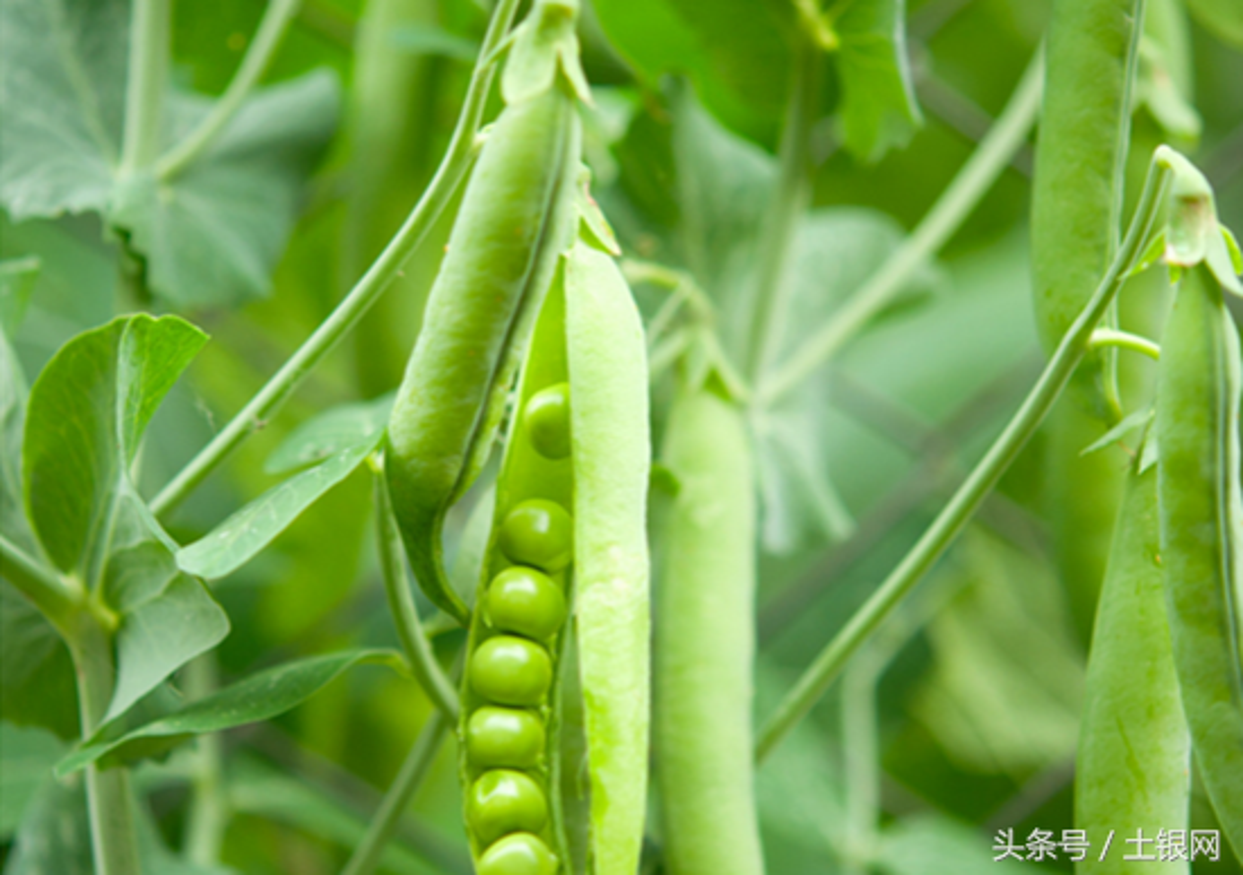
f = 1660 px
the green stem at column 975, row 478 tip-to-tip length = 9 centimetres
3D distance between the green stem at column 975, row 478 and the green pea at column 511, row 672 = 6 centimetres
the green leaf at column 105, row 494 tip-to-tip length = 5 centimetres
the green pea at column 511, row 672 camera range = 19 centimetres
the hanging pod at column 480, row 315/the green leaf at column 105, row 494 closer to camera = The hanging pod
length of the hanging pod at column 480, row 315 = 7 centimetres
